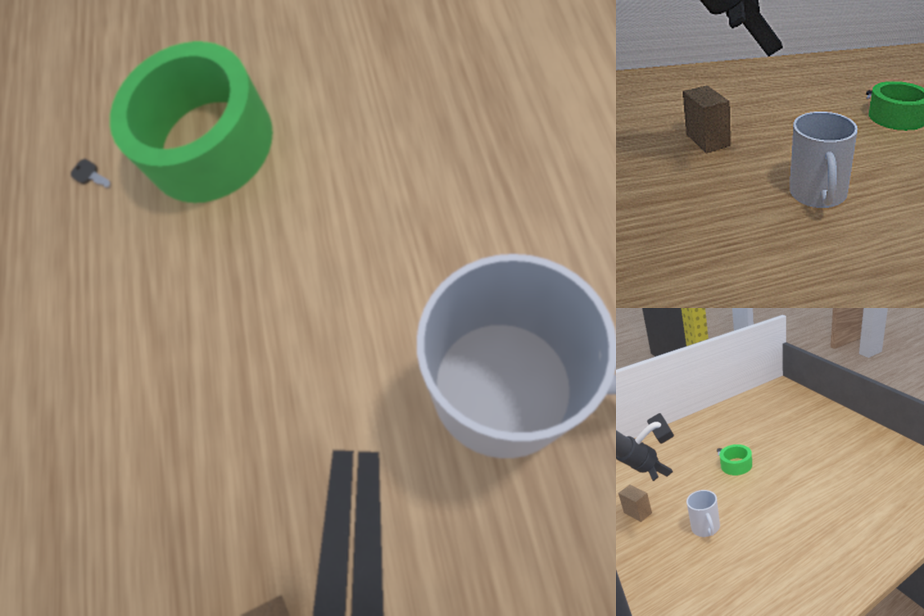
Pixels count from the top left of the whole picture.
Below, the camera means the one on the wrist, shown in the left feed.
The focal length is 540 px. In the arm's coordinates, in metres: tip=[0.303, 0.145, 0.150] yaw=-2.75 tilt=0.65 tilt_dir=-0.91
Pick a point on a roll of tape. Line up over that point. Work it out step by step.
Roll of tape: at (172, 99)
Spot straight below the gripper: (417, 492)
Gap right in the image ≈ -0.186 m
Gap up in the image ≈ 0.272 m
Image right, in the arm's axes = (cos(yaw), sin(yaw)) = (cos(-2.75), sin(-2.75)) = (-0.924, -0.382)
Image up, in the arm's axes = (-sin(yaw), cos(yaw)) = (0.382, -0.924)
Move = gap right × image right + gap up × image up = -0.186 × (-0.924, -0.382) + 0.272 × (0.382, -0.924) = (0.276, -0.180) m
New position = tip + move = (0.303, 0.145) + (0.276, -0.180) = (0.579, -0.035) m
Distance to move = √(0.276² + (-0.180)²) = 0.330 m
Lined up before the move (within 0.02 m)? 0.330 ≥ 0.02, so no
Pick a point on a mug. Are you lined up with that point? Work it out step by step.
Mug: at (526, 355)
Spot straight below the gripper: (417, 492)
Gap right in the image ≈ 0.062 m
Gap up in the image ≈ 0.078 m
Image right, in the arm's axes = (cos(yaw), sin(yaw)) = (cos(-2.75), sin(-2.75)) = (-0.924, -0.382)
Image up, in the arm's axes = (-sin(yaw), cos(yaw)) = (0.382, -0.924)
Move = gap right × image right + gap up × image up = 0.062 × (-0.924, -0.382) + 0.078 × (0.382, -0.924) = (-0.027, -0.096) m
New position = tip + move = (0.303, 0.145) + (-0.027, -0.096) = (0.276, 0.049) m
Distance to move = √((-0.027)² + (-0.096)²) = 0.100 m
Lined up (within 0.02 m)? 0.100 ≥ 0.02, so no
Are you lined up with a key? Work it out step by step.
Key: at (89, 173)
Spot straight below the gripper: (417, 492)
Gap right in the image ≈ -0.257 m
Gap up in the image ≈ 0.222 m
Image right, in the arm's axes = (cos(yaw), sin(yaw)) = (cos(-2.75), sin(-2.75)) = (-0.924, -0.382)
Image up, in the arm's axes = (-sin(yaw), cos(yaw)) = (0.382, -0.924)
Move = gap right × image right + gap up × image up = -0.257 × (-0.924, -0.382) + 0.222 × (0.382, -0.924) = (0.322, -0.107) m
New position = tip + move = (0.303, 0.145) + (0.322, -0.107) = (0.625, 0.038) m
Distance to move = √(0.322² + (-0.107)²) = 0.339 m
Lined up (within 0.02 m)? 0.339 ≥ 0.02, so no
